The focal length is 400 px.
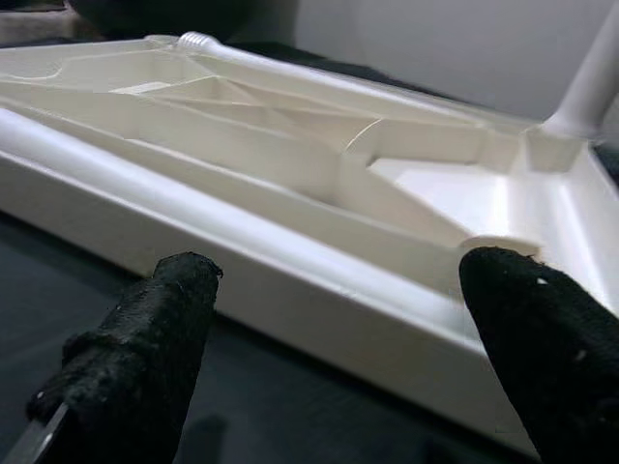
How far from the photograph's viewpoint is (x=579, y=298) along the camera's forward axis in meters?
0.069

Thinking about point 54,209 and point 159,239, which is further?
point 54,209

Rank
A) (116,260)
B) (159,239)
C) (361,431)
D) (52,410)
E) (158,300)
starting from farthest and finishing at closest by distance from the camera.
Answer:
1. (116,260)
2. (159,239)
3. (361,431)
4. (158,300)
5. (52,410)

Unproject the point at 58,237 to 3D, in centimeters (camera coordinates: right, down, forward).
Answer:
(-12.7, 0.4, 19.4)

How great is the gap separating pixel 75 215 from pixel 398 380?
152 millimetres

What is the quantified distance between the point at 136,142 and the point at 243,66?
0.239 metres

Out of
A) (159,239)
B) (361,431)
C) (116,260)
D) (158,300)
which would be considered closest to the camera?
(158,300)

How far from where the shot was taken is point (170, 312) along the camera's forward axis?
0.232ft

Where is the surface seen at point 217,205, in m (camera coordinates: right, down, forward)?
(-0.041, -0.010, 0.168)

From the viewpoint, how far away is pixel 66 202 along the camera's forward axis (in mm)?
172

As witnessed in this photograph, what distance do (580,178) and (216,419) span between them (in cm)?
30.8

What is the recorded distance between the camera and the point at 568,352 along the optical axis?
0.208 feet

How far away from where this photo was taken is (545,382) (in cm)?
6.8

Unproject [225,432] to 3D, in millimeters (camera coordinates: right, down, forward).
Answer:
(-28, 65, 124)

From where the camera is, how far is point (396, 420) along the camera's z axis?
5.30 inches

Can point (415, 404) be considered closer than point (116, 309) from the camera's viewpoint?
No

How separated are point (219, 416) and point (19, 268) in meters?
0.117

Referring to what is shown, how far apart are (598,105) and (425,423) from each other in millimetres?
351

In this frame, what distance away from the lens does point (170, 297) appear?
0.074m

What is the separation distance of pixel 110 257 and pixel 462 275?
5.88 inches

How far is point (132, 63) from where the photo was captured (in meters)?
0.404

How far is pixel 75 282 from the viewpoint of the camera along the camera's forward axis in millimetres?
170

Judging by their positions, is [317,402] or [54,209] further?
[54,209]
